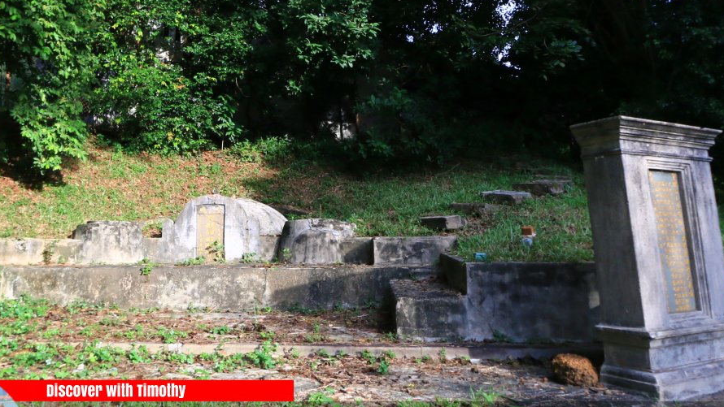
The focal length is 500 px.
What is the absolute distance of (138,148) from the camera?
10860 millimetres

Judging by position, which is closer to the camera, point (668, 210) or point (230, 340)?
point (668, 210)

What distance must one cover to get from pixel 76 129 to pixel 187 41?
3.90 metres

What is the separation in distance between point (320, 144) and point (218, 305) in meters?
5.89

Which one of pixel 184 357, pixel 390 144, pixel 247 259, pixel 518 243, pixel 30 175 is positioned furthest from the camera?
pixel 390 144

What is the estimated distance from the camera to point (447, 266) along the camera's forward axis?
5824 millimetres

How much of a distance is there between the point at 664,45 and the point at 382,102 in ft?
19.6

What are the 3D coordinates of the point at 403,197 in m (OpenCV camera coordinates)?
(0.78, -0.10, 9.03)

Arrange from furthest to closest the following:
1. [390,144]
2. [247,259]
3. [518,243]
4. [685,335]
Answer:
[390,144], [247,259], [518,243], [685,335]

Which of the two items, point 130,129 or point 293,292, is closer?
point 293,292

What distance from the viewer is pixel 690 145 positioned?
164 inches

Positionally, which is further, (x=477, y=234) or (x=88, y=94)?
(x=88, y=94)

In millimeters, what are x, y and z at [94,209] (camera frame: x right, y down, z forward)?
(-4457, 122, 8675)

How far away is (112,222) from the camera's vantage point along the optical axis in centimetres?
731

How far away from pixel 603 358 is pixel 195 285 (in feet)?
16.1

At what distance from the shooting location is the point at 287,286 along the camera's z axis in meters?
6.50

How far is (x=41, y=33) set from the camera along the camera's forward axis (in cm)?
784

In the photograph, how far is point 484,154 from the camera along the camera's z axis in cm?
1162

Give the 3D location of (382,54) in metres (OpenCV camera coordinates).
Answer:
(0.53, -3.55, 12.11)

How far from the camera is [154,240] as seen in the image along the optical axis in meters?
7.40

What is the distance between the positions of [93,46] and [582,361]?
10824 millimetres

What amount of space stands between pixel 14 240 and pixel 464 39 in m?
9.19

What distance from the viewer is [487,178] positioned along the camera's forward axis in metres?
10.0
